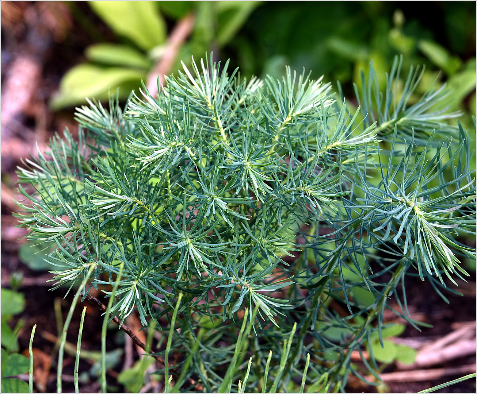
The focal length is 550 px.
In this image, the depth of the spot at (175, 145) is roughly 211 millimetres.
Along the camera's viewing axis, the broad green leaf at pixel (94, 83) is 478 millimetres out.
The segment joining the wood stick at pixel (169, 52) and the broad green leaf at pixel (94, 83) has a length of 71 millimetres.
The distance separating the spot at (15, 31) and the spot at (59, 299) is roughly 307 millimetres.
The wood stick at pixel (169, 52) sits 487 millimetres from the camera.
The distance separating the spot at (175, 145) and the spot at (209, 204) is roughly 27 millimetres.
